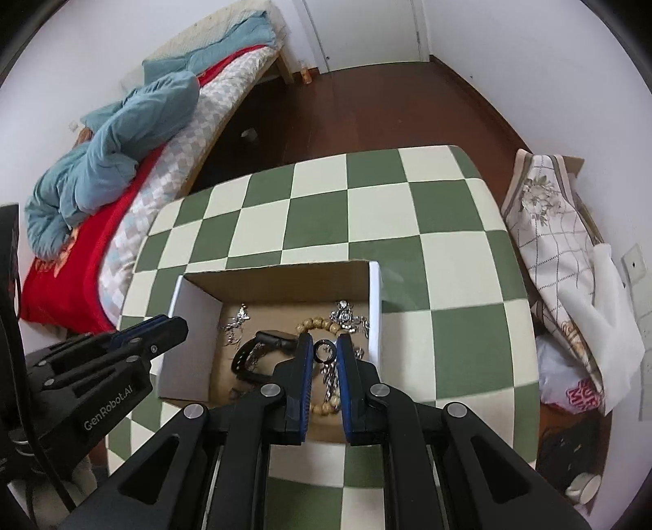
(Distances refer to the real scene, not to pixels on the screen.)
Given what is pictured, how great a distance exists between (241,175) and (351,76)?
1.250 meters

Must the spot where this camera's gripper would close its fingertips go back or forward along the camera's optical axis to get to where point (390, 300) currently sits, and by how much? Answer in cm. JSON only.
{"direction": "forward", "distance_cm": 9.8}

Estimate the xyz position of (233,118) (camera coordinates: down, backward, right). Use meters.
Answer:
(-1.227, -1.573, -0.705)

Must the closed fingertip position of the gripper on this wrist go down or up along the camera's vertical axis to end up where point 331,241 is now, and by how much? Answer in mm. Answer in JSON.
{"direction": "up", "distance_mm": 75}

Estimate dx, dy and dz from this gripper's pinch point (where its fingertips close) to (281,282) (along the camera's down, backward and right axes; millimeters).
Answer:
(-32, -81, -37)

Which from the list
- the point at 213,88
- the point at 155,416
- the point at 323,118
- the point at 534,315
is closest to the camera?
the point at 155,416

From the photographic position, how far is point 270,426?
65 mm

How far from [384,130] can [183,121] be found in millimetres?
897

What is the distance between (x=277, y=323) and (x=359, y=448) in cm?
14.3

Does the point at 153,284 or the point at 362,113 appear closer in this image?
the point at 153,284

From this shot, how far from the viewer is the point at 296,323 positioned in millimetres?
241

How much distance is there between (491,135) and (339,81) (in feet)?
3.883

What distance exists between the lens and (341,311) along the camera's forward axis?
23.3cm

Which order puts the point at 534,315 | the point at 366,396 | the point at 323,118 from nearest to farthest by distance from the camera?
the point at 366,396 → the point at 534,315 → the point at 323,118

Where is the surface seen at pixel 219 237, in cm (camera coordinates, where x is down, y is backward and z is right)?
(-5.5, -32.7, -14.6)

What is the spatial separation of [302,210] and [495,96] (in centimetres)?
130.1

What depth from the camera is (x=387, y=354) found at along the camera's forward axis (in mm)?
207

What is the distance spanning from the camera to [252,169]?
1.146 meters

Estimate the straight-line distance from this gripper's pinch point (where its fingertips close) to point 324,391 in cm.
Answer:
9.9

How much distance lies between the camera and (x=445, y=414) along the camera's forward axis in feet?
0.198

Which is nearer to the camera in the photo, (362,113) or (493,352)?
(493,352)

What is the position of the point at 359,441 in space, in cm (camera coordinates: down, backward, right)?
(4.9, -6.4, 1.1)

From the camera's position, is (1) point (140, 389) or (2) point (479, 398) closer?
(1) point (140, 389)

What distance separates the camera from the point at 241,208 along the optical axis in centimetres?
34.0

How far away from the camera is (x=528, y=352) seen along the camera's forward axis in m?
0.167

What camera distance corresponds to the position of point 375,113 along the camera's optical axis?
44.46 inches

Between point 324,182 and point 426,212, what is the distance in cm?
13.9
